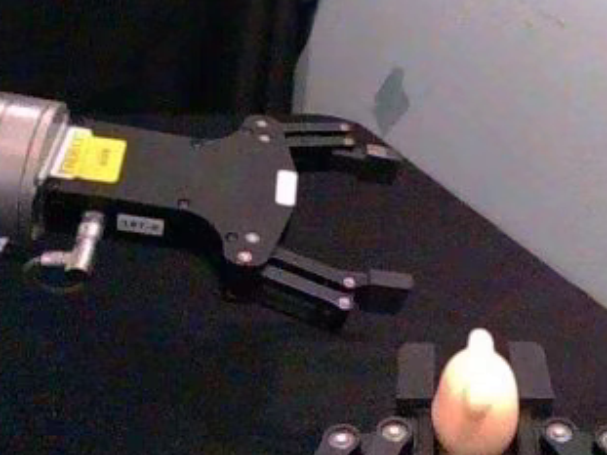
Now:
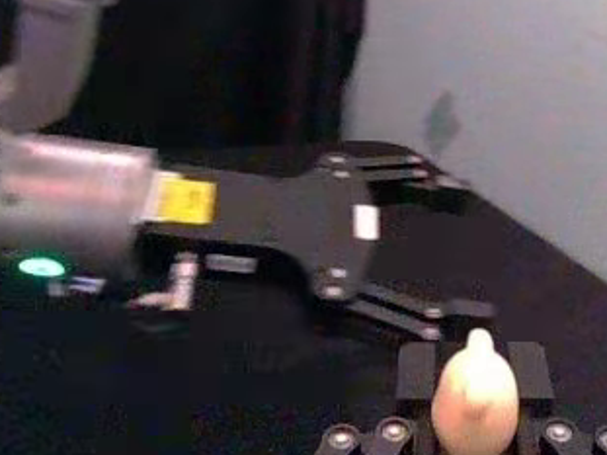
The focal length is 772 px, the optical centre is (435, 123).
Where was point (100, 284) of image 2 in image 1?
[3, 242]
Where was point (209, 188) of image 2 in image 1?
[120, 146]
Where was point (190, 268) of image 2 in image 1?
[95, 228]
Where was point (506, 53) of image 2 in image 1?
[458, 30]
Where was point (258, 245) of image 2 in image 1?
[170, 206]
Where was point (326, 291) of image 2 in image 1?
[239, 256]
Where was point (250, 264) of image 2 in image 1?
[161, 226]
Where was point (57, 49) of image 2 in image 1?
out of view
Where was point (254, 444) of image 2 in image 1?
[168, 415]
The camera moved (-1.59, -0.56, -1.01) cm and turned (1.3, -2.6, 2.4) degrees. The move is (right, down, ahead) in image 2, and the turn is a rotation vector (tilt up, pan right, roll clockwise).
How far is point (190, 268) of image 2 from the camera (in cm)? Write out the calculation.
Match in image 1: (95, 228)
Lens distortion: small
Corrected for the turn = (95, 228) rotated by (-1.3, 2.6, -2.4) degrees = (140, 257)
Shift in x = 140 - 190 = -50 px
Pixels from centre = 140 - 435 = -295 px
Depth = (focal length × move right - pixels from centre × move ahead) / shift = (772 × (-1.59) - (-295) × (-1.01)) / (-50) = (-1227.48 - 297.95) / (-50) = -1525.43 / (-50) = 30.5 cm
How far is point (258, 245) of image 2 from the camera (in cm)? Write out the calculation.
Match in image 1: (170, 206)
Lens distortion: small
Corrected for the turn = (170, 206) rotated by (-1.3, 2.6, -2.4) degrees = (212, 233)
Shift in x = 212 - 258 = -46 px
Pixels from centre = 212 - 435 = -223 px
Depth = (focal length × move right - pixels from centre × move ahead) / shift = (772 × (-1.59) - (-223) × (-1.01)) / (-46) = (-1227.48 - 225.23) / (-46) = -1452.71 / (-46) = 31.6 cm
